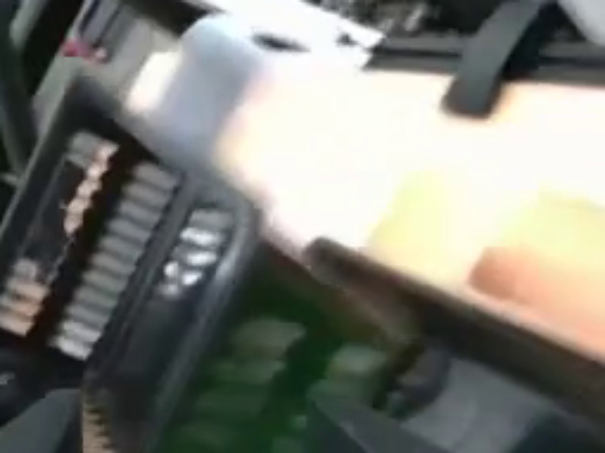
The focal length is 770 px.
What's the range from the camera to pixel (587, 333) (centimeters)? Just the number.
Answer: 29.2
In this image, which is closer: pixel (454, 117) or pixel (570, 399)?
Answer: pixel (570, 399)
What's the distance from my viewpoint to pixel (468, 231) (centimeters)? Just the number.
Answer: 34.8
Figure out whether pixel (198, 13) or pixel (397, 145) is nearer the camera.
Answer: pixel (397, 145)
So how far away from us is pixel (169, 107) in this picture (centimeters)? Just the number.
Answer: 44.4
